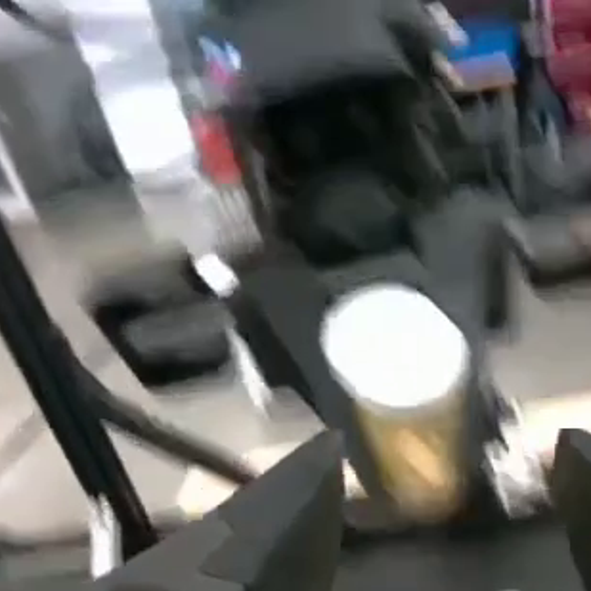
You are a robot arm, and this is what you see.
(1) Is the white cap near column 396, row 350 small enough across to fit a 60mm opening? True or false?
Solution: true
